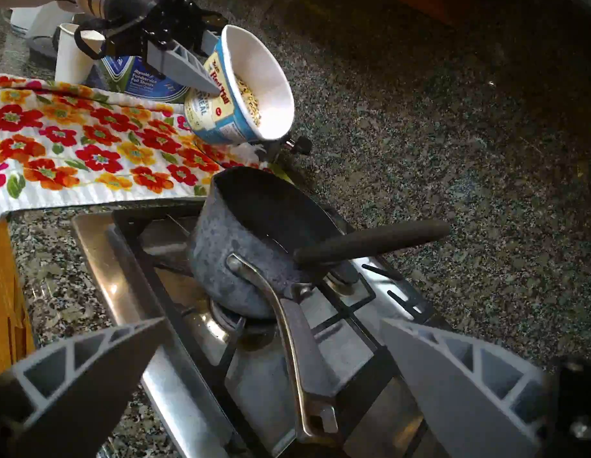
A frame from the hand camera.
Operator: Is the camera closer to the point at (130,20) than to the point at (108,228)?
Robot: Yes.
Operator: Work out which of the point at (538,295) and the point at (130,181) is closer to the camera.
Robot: point at (130,181)
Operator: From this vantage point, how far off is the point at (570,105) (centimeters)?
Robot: 46.7
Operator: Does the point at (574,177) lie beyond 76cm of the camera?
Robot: No.
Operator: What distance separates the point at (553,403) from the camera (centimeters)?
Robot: 5.3
